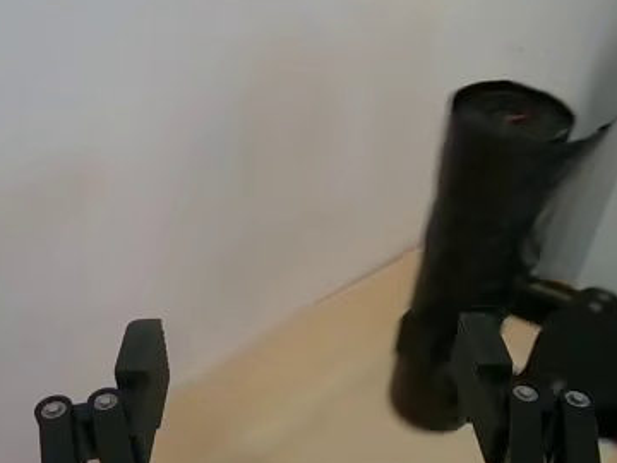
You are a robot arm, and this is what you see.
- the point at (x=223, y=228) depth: 15.4 inches.
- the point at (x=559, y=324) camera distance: 10.8 inches.
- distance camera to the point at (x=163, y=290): 14.5 inches.
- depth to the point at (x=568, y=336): 10.6 inches.
